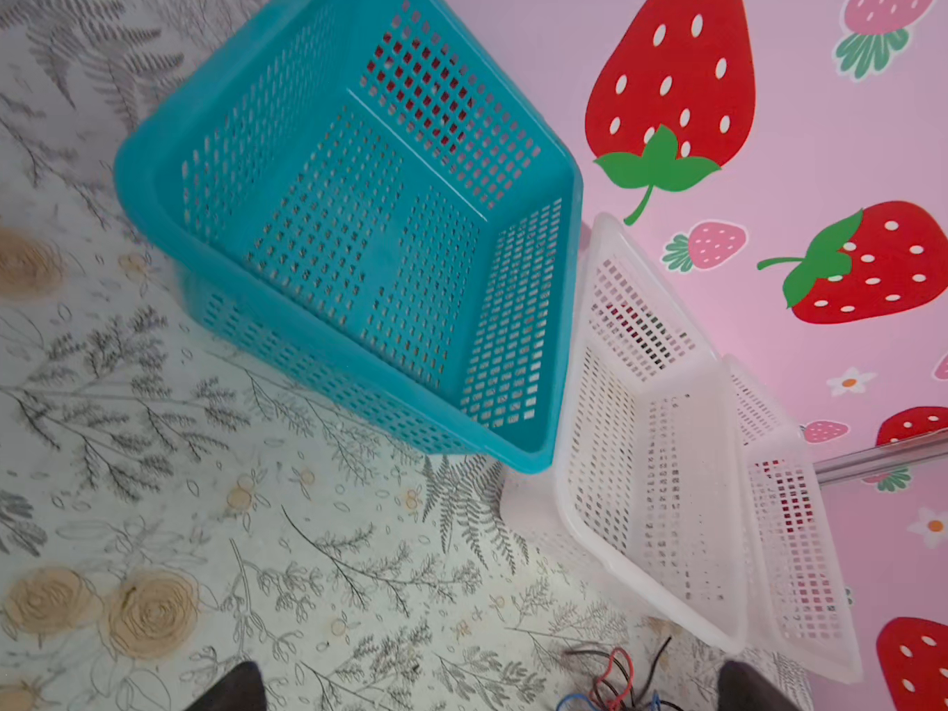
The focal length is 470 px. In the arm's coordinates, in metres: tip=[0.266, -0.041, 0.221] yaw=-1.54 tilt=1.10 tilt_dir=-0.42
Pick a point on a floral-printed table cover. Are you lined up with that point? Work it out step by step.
Floral-printed table cover: at (122, 516)
Going straight down, the gripper lands at: (211, 683)
Error right in the picture ~ -0.058 m
Error up in the picture ~ 0.071 m
Picture right, in the arm's axes = (cos(yaw), sin(yaw)) = (cos(-1.54), sin(-1.54)) = (0.031, -1.000)
Picture up, in the arm's axes = (-sin(yaw), cos(yaw)) = (1.000, 0.031)
Move = error right * picture right + error up * picture up = -0.058 * (0.031, -1.000) + 0.071 * (1.000, 0.031) = (0.069, 0.060) m
Goal = tip + move = (0.266, -0.041) + (0.069, 0.060) = (0.335, 0.019) m
Length of the move = sqrt(0.069**2 + 0.060**2) = 0.091 m
Lined up (within 0.02 m)? 0.091 >= 0.02, so no
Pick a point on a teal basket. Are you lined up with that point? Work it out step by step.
Teal basket: at (350, 180)
Going straight down, the gripper lands at: (211, 683)
Error right in the picture ~ 0.018 m
Error up in the picture ~ 0.359 m
Picture right, in the arm's axes = (cos(yaw), sin(yaw)) = (cos(-1.54), sin(-1.54)) = (0.031, -1.000)
Picture up, in the arm's axes = (-sin(yaw), cos(yaw)) = (1.000, 0.031)
Move = error right * picture right + error up * picture up = 0.018 * (0.031, -1.000) + 0.359 * (1.000, 0.031) = (0.360, -0.007) m
Goal = tip + move = (0.266, -0.041) + (0.360, -0.007) = (0.626, -0.048) m
Length of the move = sqrt(0.360**2 + (-0.007)**2) = 0.360 m
Lined up (within 0.02 m)? 0.360 >= 0.02, so no
